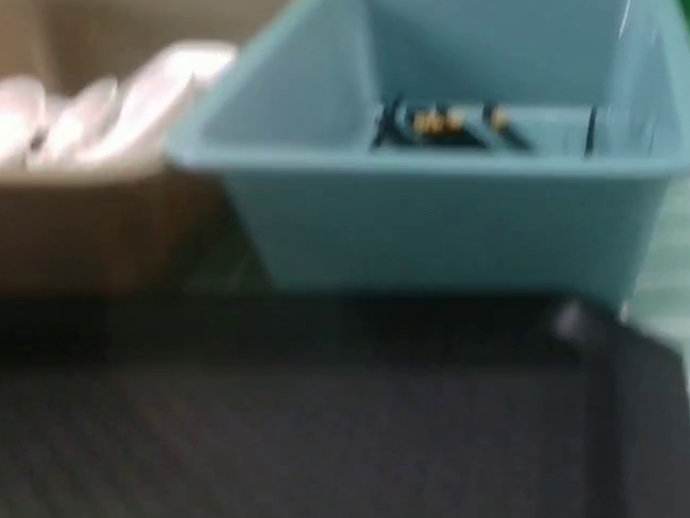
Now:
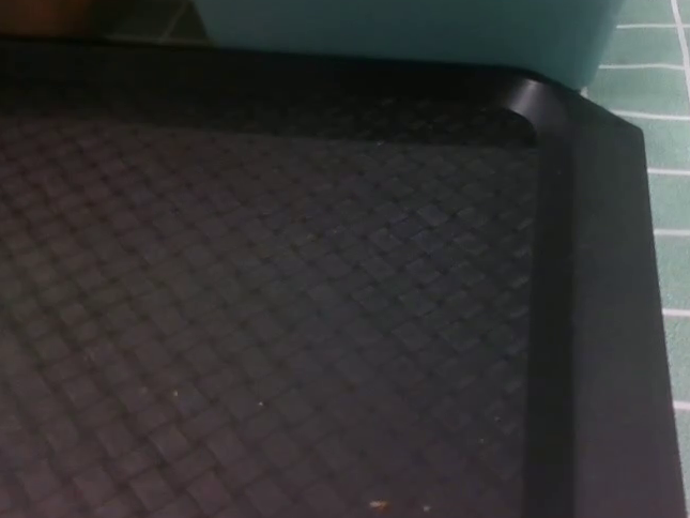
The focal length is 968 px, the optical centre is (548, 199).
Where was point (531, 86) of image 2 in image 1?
[572, 311]
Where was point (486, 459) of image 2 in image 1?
out of view
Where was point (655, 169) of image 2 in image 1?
out of view
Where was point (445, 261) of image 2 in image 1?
[502, 493]
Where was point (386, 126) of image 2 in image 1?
[440, 358]
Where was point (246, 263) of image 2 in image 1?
[313, 506]
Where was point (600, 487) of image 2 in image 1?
out of view
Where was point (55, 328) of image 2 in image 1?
out of view
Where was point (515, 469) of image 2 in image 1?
out of view
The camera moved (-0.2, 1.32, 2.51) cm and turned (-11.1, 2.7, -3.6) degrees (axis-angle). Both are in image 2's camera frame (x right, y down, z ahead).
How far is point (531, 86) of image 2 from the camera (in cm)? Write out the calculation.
Same point in image 1: (572, 311)
Lens distortion: small
With the camera's turn undone = (572, 311) rotated by (11.1, -2.7, 3.6) degrees = (525, 123)
Parallax in y = 123 − 86 = 37 px
Pixels from centre = 123 − 199 = -76 px
Depth = (focal length × move down − pixels from centre × move ahead) ÷ parallax = (968 × 1.32 − (-76) × 2.51) ÷ 37 = (1277.76 − (-190.76)) ÷ 37 = 1468.52 ÷ 37 = 39.7 cm
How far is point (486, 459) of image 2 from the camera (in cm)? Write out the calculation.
Same point in image 1: out of view, so can't triangulate
Depth by eye ≈ 26.8 cm
